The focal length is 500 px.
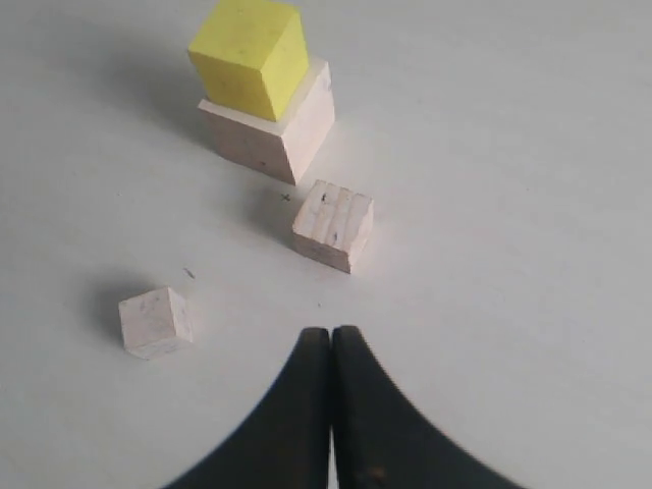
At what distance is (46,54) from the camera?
1.853 feet

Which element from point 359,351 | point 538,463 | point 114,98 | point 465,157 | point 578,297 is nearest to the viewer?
point 359,351

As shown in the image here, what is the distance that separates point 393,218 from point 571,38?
26.2 centimetres

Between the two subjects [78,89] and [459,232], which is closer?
[459,232]

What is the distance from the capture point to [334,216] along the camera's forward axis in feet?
1.26

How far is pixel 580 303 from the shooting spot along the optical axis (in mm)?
386

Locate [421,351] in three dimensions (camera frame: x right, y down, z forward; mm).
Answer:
(74, 97, 383)

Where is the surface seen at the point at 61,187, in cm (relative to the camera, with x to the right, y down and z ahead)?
(-25.1, -3.5, 48.5)

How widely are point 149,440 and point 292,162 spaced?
0.24m

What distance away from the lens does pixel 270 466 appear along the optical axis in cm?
6.4

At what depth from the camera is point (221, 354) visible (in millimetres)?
398

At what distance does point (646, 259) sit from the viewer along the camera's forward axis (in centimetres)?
39.5

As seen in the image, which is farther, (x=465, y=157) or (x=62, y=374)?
(x=465, y=157)

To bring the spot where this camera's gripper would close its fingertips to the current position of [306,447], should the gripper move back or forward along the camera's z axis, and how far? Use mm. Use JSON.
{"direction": "back", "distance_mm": 51}

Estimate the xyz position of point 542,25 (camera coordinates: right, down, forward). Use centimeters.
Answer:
(21.9, -19.9, 50.8)

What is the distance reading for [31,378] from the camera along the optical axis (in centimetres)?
40.7

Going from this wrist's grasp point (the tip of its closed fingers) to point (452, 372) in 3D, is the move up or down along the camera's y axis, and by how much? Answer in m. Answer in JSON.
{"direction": "down", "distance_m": 0.076}

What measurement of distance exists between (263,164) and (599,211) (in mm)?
286

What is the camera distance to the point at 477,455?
1.147 ft

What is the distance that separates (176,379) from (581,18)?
508mm

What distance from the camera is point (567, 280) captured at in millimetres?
395

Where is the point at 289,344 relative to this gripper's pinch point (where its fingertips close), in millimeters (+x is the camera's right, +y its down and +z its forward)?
(-29, 61, 275)

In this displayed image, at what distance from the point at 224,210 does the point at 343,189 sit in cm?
12.3

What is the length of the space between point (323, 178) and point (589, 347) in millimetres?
250

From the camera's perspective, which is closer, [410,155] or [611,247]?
[611,247]

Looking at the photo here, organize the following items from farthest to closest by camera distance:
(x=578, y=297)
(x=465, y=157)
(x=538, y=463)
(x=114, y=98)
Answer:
(x=114, y=98) → (x=465, y=157) → (x=578, y=297) → (x=538, y=463)

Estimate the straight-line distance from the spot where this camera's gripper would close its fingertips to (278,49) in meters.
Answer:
0.28
